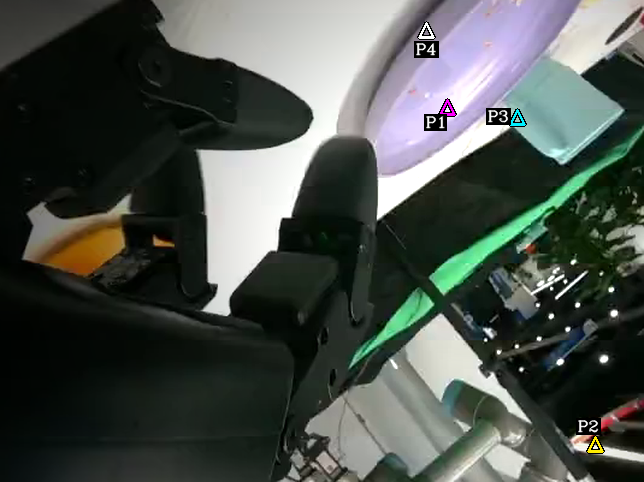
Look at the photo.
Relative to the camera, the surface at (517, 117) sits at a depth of 50 centimetres.
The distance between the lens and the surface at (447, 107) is 40 centimetres.
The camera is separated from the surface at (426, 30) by 26 centimetres.
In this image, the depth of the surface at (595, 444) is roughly 522 centimetres.
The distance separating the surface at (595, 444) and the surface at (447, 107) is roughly 604 centimetres.
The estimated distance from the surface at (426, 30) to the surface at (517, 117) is 28 centimetres.
